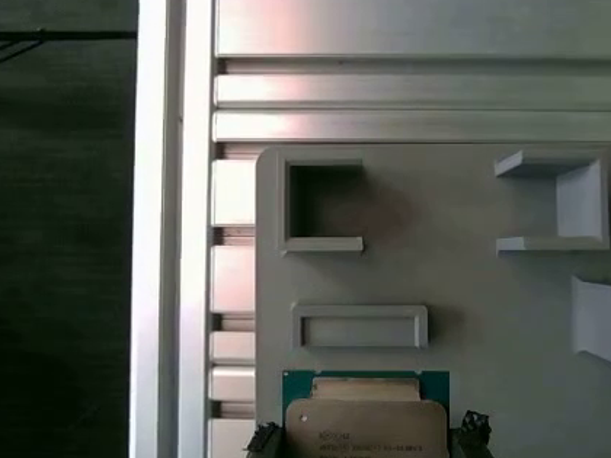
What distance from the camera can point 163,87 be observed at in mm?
272

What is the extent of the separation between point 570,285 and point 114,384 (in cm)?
103.9

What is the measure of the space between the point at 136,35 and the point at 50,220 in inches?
15.78

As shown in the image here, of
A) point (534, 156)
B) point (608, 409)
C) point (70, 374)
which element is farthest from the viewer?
point (70, 374)

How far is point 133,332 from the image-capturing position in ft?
0.89

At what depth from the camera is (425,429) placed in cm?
15.3

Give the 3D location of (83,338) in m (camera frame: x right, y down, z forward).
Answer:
(-0.429, 0.211, 1.137)

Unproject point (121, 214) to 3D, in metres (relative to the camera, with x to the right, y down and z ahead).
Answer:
(-0.358, -0.029, 1.141)

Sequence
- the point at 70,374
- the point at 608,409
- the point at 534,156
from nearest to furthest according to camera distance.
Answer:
the point at 534,156 < the point at 608,409 < the point at 70,374

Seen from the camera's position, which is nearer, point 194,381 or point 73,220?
point 194,381

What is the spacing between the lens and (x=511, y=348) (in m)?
0.25

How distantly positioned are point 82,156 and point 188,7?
96.1cm

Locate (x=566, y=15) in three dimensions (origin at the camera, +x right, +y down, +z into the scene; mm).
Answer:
(121, -99, 259)

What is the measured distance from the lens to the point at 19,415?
1.14 meters

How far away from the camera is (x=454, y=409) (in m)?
0.25

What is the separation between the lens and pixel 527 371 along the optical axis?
0.25 metres

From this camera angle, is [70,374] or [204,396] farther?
[70,374]

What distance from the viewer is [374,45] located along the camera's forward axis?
266mm

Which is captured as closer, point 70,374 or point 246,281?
point 246,281

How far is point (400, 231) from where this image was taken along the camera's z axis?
257mm

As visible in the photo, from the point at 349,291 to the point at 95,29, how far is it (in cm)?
109.0

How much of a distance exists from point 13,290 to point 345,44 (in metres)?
1.08

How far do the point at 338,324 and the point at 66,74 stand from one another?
1.09m
